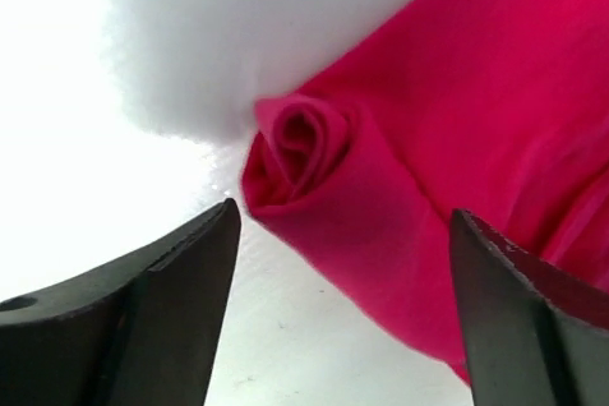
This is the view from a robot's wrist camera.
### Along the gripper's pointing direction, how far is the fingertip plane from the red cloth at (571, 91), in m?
For the fingertips to be even with the red cloth, the arm must advance 0.058 m.

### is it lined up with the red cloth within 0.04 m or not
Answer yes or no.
no

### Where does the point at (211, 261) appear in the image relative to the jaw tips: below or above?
In the image, the point at (211, 261) is below the jaw tips.

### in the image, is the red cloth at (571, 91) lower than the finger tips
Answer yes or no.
No.

